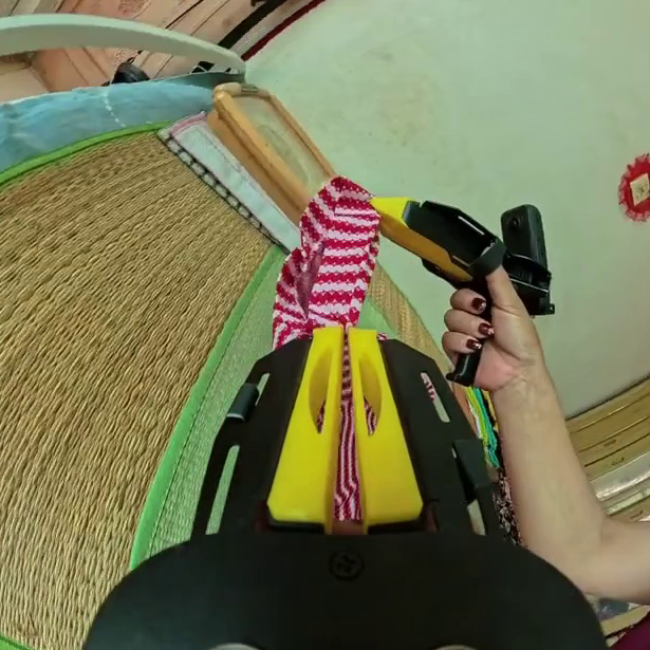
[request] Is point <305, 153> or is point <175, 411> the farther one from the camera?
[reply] Point <305, 153>.
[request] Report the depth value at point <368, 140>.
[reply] 707 mm.
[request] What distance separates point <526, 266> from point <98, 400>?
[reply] 364 mm.
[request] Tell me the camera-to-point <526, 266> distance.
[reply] 225 mm.
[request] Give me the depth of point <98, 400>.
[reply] 178 mm.
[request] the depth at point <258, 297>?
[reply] 385 mm.
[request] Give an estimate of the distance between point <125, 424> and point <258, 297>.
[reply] 234 mm.
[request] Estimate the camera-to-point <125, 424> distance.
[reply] 187 mm.
